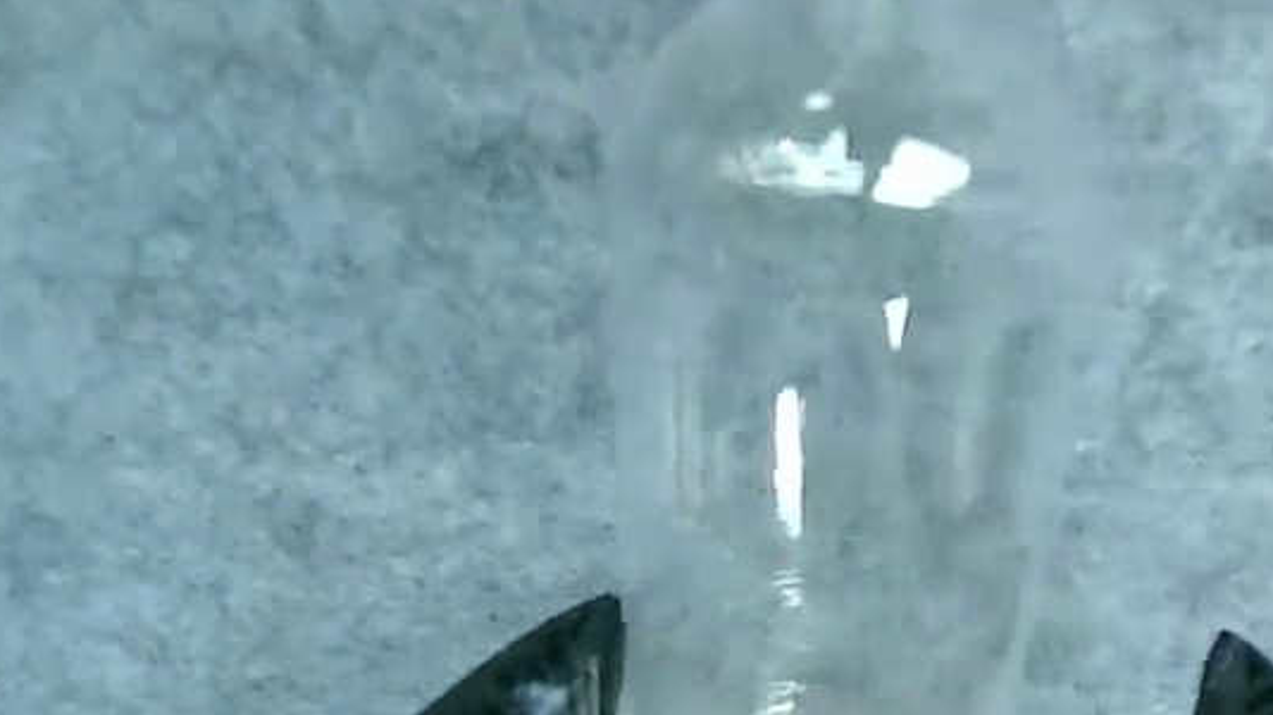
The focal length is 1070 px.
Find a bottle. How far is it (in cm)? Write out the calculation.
Location: (866, 275)
Opposite edges: (618, 425), (1069, 425)
Size in pixels = 1069 − 618 = 451 px
Real size ≈ 5.2 cm
Distance from the camera = focal length × real size / size in pixels = 1070 × 5.2 / 451 = 12.3 cm
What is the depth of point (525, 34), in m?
0.107
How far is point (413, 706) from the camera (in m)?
0.153
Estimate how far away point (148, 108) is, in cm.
11.5
